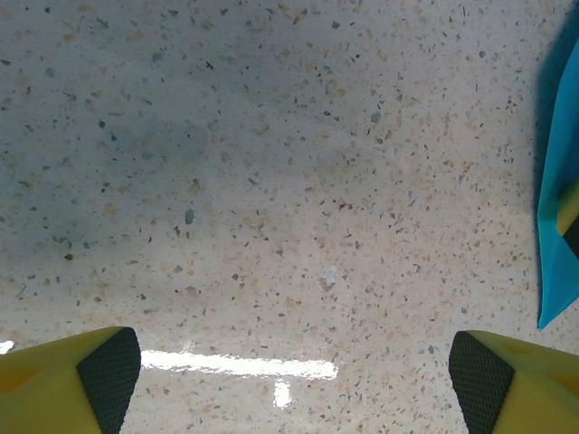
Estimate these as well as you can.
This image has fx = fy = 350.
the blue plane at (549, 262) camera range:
19.4 cm
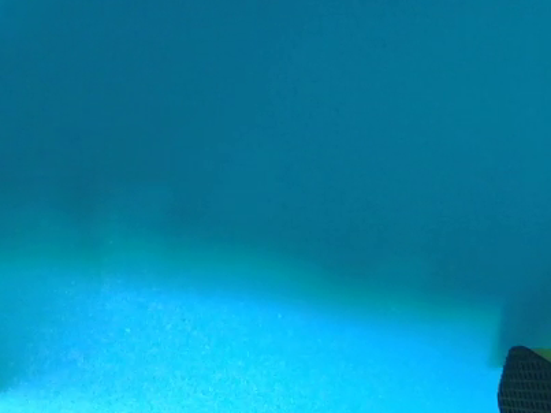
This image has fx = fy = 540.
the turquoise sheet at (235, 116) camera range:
7.7 cm
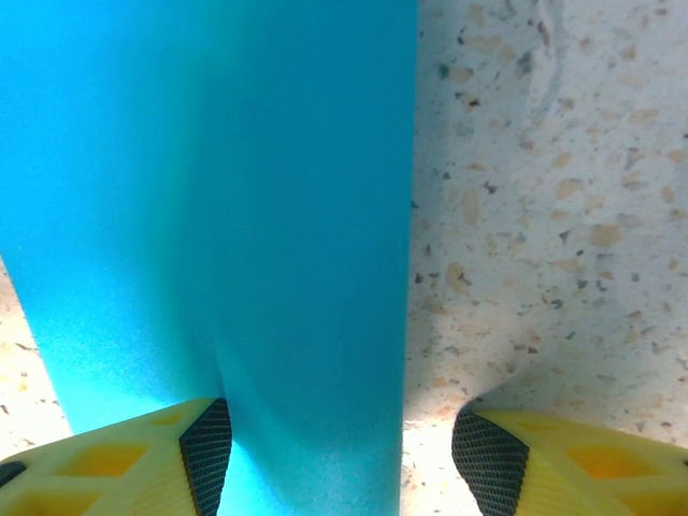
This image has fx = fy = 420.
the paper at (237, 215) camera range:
7.6 cm
